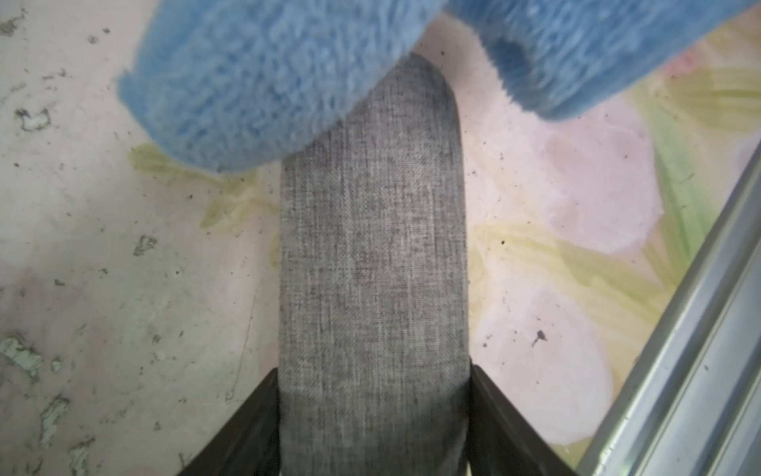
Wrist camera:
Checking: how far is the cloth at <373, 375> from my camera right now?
80 millimeters

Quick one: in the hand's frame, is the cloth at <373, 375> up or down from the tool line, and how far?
up: 17 millimeters

